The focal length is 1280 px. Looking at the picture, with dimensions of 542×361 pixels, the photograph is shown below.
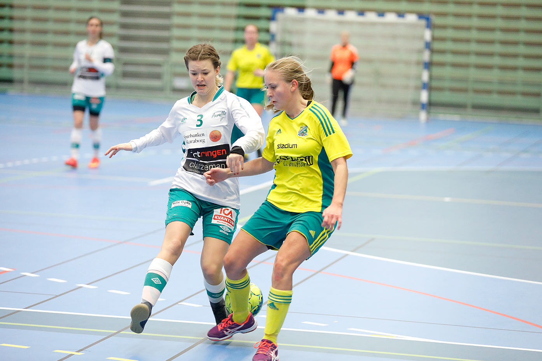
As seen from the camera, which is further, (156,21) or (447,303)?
(156,21)

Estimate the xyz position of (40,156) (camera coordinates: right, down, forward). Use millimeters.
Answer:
(-3725, -383, 20676)

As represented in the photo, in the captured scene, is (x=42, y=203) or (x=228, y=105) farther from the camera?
(x=42, y=203)

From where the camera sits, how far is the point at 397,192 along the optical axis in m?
17.1

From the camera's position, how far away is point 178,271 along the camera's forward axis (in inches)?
404

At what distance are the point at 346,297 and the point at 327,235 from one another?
2056mm

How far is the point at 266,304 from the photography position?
8897mm

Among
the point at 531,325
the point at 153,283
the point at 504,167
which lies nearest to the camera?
the point at 153,283

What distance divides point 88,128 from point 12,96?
12.3 metres

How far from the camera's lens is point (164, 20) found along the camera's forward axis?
4209 cm

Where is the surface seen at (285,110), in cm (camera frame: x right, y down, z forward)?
(8, -40, 740)

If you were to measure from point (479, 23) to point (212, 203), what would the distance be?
31190 millimetres

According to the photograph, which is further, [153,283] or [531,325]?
[531,325]

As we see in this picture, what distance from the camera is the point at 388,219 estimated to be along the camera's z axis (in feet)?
46.5

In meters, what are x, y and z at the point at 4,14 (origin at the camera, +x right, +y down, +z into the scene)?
(-8.96, -5.56, 42.98)

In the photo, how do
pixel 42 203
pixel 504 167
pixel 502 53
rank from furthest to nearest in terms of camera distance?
pixel 502 53, pixel 504 167, pixel 42 203

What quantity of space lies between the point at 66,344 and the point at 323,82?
3243 centimetres

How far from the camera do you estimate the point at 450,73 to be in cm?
3874

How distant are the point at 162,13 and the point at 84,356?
35.8 m

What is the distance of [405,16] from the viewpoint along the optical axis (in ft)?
118

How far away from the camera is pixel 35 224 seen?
12.8 m

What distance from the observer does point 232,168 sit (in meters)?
7.08

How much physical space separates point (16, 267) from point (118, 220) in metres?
3.27
